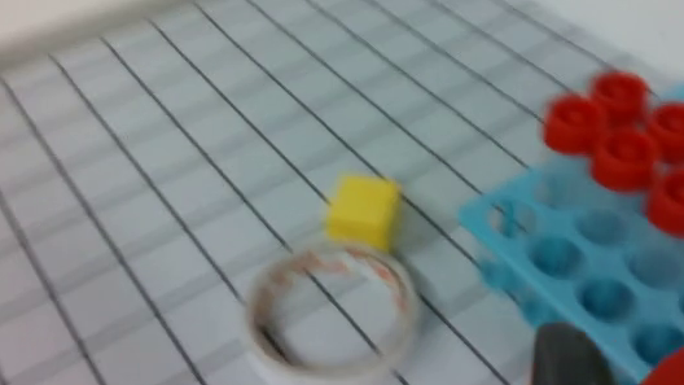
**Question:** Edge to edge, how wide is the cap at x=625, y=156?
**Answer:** 26 millimetres.

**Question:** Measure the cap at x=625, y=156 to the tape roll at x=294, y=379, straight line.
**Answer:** 184 millimetres.

